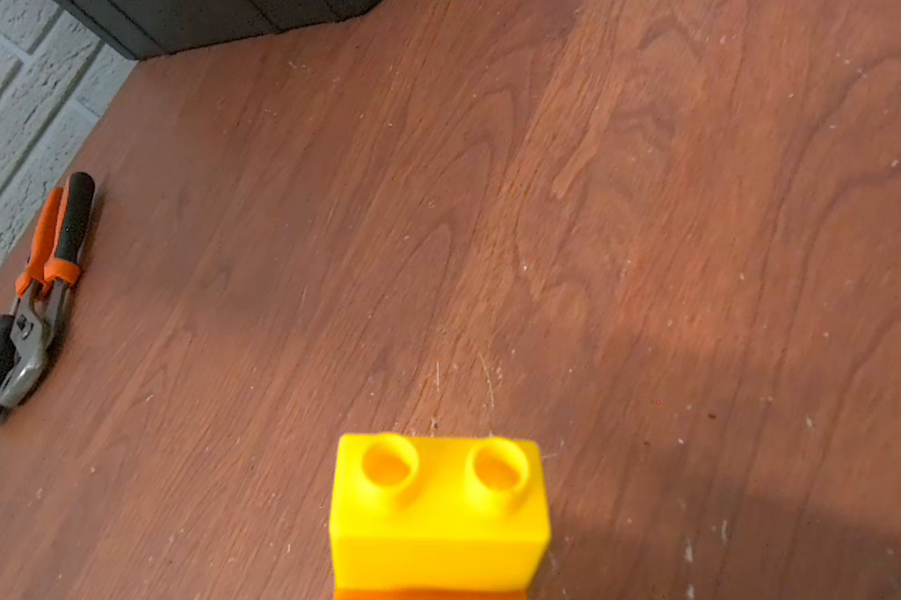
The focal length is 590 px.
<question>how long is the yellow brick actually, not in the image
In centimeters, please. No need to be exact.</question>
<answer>3</answer>
